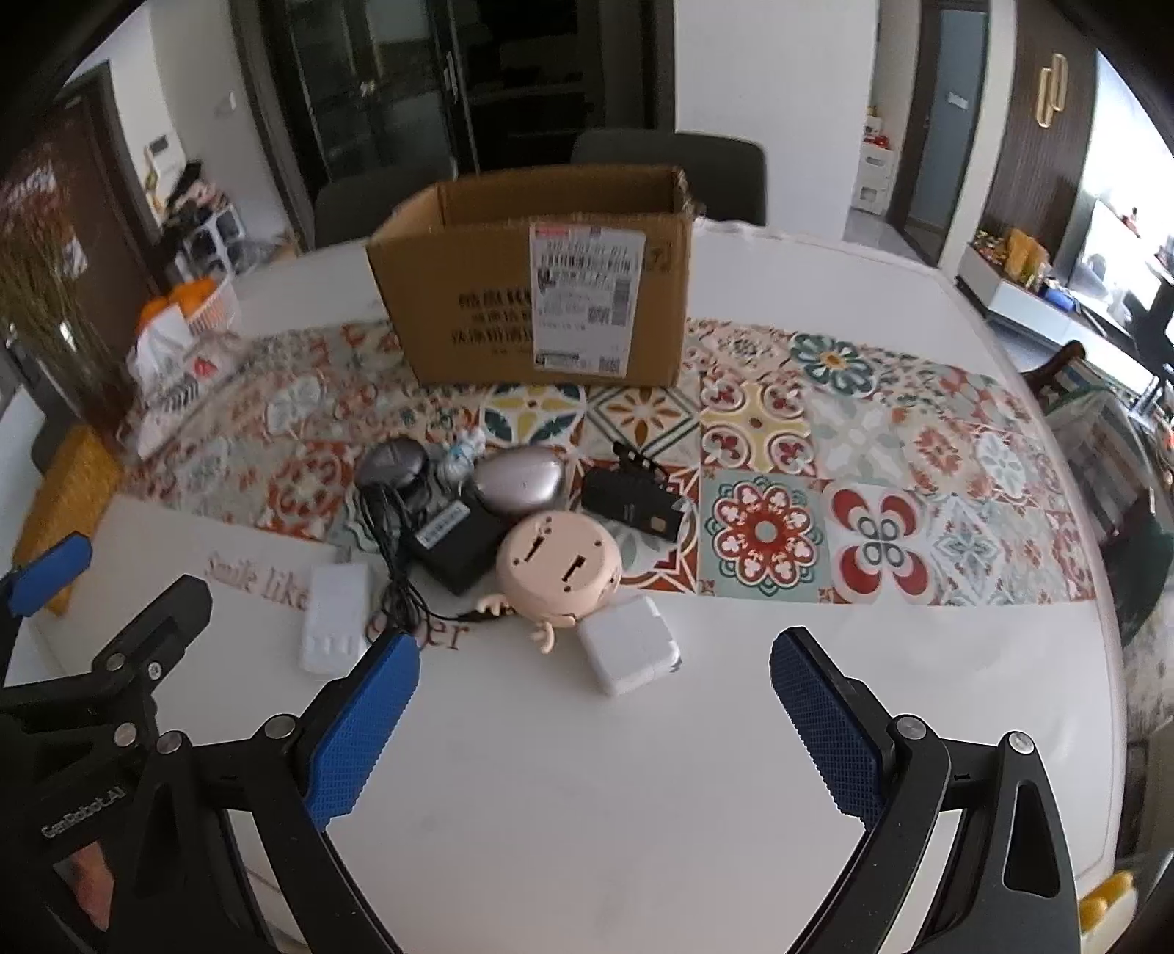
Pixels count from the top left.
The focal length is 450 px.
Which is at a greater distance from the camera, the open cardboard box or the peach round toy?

It's the open cardboard box.

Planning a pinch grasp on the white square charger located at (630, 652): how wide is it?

I'd say 46 mm.

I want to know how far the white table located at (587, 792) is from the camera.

Estimated at 214 mm.

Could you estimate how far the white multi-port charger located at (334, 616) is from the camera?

It's about 259 mm away.

